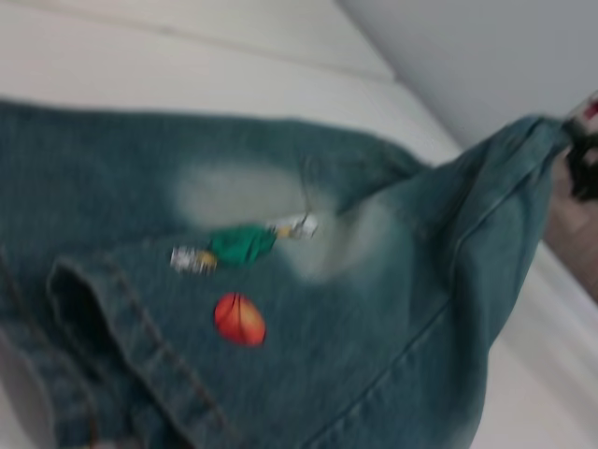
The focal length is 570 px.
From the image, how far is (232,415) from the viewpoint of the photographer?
0.807 ft

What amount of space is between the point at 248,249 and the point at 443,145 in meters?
0.522

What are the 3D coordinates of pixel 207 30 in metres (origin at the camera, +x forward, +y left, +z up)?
(0.531, 0.079, 0.183)

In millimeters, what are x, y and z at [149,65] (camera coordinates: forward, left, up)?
(424, 106, 120)

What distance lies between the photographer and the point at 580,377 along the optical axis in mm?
579

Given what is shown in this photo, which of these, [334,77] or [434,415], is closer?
[434,415]

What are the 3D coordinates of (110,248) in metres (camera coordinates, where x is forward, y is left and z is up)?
(0.274, 0.087, -0.010)

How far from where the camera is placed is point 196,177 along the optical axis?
35.9 cm

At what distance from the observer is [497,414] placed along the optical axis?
421 millimetres

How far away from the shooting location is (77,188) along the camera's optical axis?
29.1 centimetres

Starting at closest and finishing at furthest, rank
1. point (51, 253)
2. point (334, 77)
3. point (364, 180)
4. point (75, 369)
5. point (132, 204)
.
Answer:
point (75, 369) < point (51, 253) < point (132, 204) < point (364, 180) < point (334, 77)

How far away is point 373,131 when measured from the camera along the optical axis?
64.6 centimetres

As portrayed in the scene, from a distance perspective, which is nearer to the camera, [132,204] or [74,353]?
[74,353]

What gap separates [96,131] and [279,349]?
6.39 inches

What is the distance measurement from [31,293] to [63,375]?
44 mm

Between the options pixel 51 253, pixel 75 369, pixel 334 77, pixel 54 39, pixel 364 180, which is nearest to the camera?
pixel 75 369

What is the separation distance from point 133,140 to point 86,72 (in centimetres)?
6.5

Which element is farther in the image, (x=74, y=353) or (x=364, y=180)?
(x=364, y=180)

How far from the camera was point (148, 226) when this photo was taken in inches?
11.97

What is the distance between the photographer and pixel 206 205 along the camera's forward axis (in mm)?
348

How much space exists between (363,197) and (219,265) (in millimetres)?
201

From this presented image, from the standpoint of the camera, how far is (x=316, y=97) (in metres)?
0.599

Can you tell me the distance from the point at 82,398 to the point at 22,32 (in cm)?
24.8
